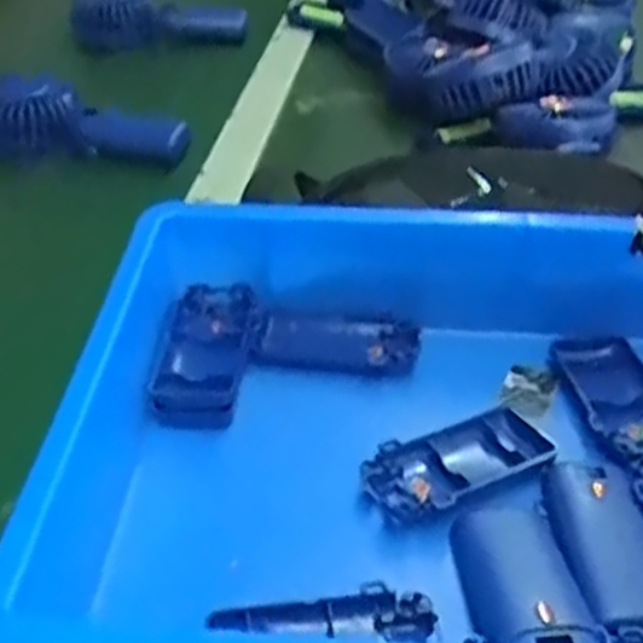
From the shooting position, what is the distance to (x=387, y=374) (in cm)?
51.8

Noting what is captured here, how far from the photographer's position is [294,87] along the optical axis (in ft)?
2.704

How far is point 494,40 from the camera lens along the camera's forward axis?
0.796 m

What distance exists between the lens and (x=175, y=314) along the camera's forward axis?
0.532 metres

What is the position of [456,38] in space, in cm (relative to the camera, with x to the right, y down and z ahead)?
(12.0, -25.3, 82.0)

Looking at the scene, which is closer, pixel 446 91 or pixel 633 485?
pixel 633 485

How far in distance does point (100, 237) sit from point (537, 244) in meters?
0.329

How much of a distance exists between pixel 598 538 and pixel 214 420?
194 millimetres

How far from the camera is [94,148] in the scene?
760 mm

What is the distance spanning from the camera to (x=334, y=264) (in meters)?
0.527

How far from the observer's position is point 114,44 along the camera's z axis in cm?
94.2

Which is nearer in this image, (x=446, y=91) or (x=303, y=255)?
(x=303, y=255)

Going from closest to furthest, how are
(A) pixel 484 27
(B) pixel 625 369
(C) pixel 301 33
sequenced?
(B) pixel 625 369 < (A) pixel 484 27 < (C) pixel 301 33

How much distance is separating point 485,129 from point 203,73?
0.966 ft

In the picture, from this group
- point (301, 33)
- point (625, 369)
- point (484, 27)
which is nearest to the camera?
point (625, 369)

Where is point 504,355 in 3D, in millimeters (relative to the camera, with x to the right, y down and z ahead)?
(107, 20, 539)

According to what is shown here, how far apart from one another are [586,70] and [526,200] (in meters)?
0.187

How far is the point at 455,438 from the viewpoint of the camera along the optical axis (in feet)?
1.587

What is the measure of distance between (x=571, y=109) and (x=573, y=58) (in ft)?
0.160

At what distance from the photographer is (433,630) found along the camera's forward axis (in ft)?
1.244

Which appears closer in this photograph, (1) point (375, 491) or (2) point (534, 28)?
(1) point (375, 491)

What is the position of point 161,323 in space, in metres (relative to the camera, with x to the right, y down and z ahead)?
(-0.090, 0.001, 0.517)

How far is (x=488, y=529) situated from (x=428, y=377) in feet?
0.359
